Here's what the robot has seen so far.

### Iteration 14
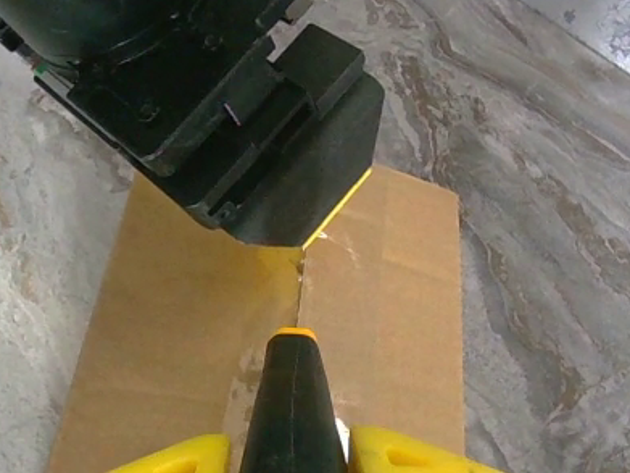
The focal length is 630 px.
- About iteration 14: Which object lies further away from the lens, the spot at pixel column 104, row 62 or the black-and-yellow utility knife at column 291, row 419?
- the spot at pixel column 104, row 62

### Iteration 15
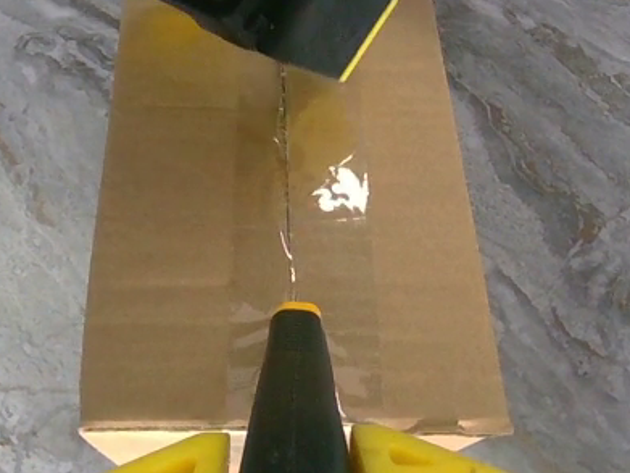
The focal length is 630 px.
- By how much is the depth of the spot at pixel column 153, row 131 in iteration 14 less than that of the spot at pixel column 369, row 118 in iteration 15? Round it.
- 0.09 m
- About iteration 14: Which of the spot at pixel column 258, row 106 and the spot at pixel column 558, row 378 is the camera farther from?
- the spot at pixel column 558, row 378

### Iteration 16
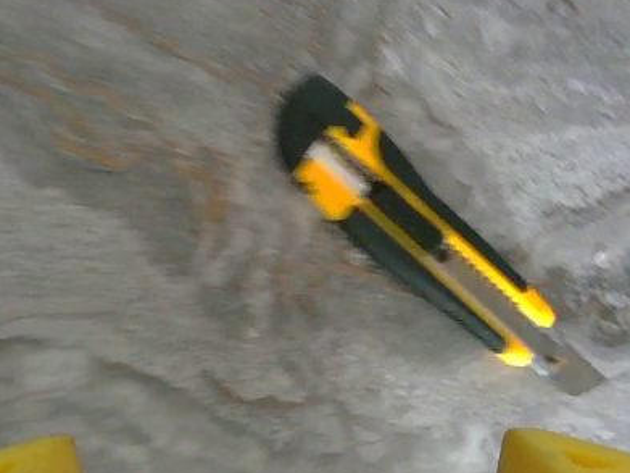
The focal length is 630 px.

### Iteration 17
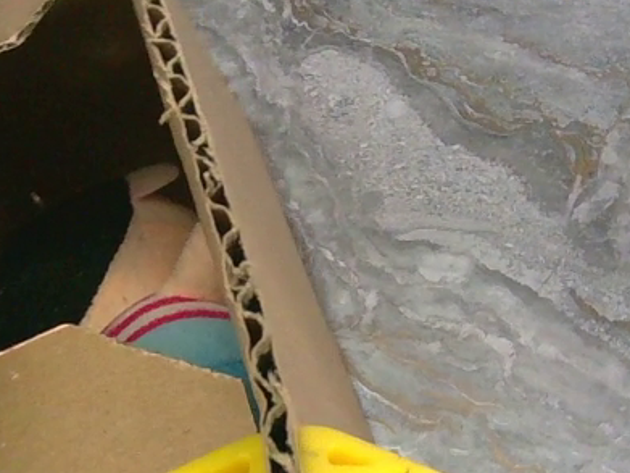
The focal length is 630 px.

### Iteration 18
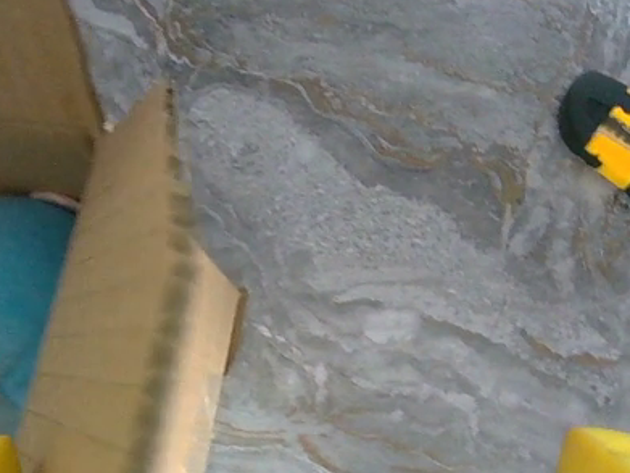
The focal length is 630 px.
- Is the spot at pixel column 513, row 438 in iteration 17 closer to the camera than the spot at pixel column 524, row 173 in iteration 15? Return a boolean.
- true

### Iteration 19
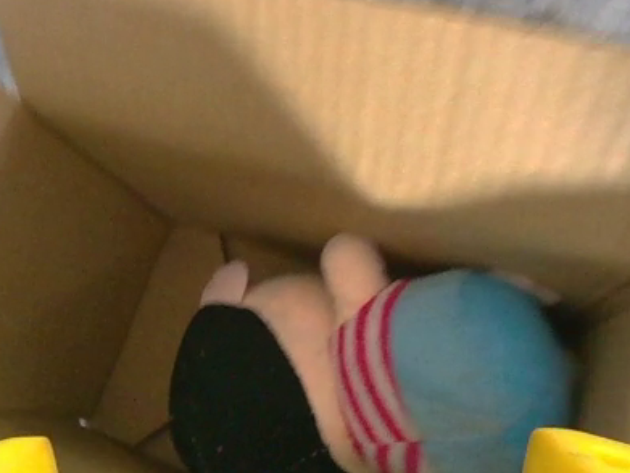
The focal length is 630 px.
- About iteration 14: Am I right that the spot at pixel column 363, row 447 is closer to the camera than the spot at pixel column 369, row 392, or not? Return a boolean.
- true
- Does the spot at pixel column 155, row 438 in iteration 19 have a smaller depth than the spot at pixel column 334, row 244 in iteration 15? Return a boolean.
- false
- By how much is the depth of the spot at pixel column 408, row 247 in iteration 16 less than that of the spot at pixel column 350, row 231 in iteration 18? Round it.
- 0.05 m
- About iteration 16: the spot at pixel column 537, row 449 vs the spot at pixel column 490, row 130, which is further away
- the spot at pixel column 490, row 130
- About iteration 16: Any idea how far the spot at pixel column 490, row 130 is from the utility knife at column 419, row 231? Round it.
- about 0.06 m
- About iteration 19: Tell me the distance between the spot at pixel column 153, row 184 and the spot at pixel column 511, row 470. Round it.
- about 0.19 m
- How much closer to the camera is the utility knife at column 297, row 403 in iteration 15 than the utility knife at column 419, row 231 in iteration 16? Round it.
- 0.15 m
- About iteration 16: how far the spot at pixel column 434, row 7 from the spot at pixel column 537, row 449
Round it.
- about 0.22 m
